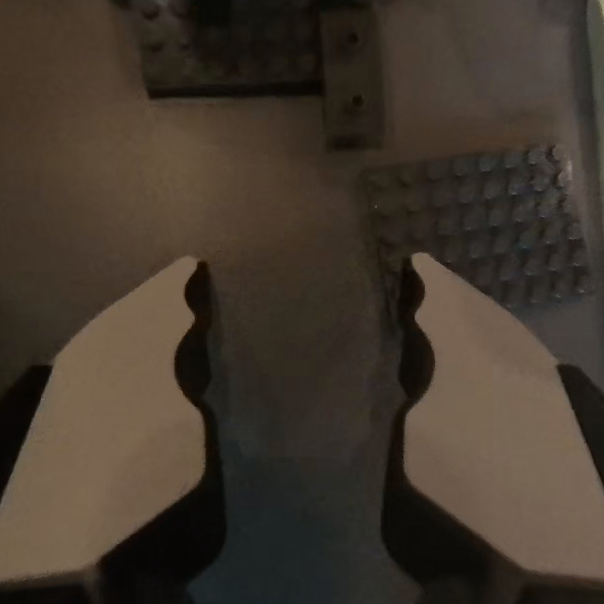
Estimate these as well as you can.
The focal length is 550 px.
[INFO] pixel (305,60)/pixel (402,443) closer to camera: pixel (402,443)
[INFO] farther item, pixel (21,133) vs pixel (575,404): pixel (21,133)
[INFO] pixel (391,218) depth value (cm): 15.8
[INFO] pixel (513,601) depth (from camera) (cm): 6.3
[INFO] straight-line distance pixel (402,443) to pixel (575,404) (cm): 2.9
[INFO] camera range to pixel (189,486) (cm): 7.1
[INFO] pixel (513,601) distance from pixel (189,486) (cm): 4.1
